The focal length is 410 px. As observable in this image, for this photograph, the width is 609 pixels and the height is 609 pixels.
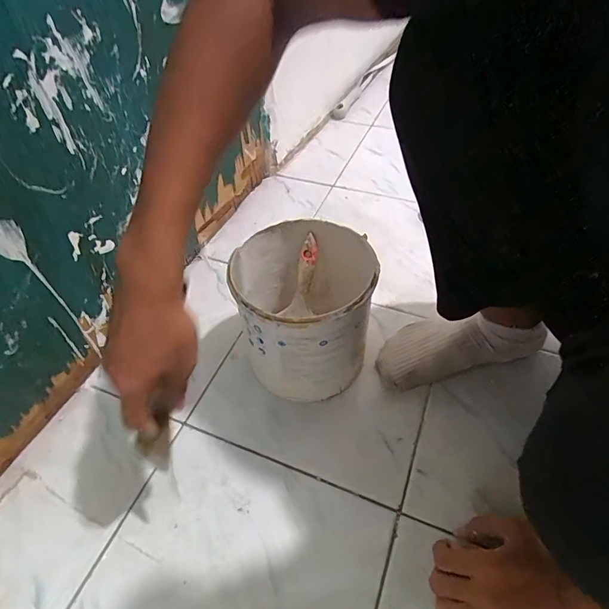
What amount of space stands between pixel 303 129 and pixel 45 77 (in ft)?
2.281

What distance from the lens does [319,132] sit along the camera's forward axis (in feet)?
3.521

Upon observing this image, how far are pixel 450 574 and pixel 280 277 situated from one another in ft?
1.352

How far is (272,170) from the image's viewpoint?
94.7 centimetres

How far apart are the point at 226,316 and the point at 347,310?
0.294 meters

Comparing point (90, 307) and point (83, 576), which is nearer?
point (83, 576)

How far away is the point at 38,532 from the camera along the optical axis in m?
0.482

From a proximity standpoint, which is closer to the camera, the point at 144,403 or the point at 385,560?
the point at 144,403

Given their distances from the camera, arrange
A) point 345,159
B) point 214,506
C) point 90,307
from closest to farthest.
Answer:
point 214,506 < point 90,307 < point 345,159

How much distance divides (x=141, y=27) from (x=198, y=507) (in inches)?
23.05

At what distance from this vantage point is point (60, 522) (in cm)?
48.7

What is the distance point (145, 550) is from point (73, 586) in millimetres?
78

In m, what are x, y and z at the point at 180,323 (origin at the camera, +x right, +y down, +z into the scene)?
(-0.095, 0.014, 0.317)

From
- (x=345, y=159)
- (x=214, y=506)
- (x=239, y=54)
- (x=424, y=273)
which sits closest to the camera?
(x=239, y=54)

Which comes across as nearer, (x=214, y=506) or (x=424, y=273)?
(x=214, y=506)

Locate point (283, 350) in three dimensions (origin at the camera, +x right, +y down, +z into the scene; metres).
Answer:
(-0.025, 0.054, 0.487)

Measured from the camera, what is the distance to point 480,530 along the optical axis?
438 millimetres

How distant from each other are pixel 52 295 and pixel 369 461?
447 mm

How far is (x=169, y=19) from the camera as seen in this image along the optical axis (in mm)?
556

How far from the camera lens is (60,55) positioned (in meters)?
0.425

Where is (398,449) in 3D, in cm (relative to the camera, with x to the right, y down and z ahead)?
(12.1, 18.8, 53.3)

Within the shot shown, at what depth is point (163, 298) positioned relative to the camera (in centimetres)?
30.3

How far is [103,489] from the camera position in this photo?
502 mm
